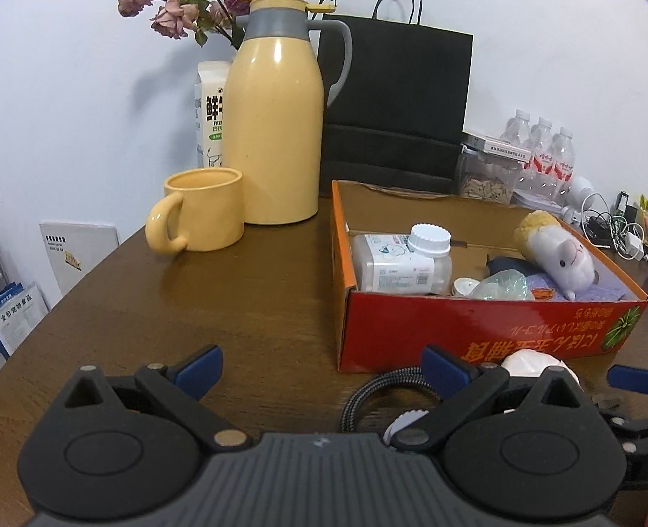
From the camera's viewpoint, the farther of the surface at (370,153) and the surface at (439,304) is the surface at (370,153).
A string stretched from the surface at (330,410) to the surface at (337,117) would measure 435 mm.
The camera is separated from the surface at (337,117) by 464 mm.
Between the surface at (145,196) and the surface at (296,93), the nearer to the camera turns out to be the surface at (296,93).
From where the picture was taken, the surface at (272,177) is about 368 mm away.
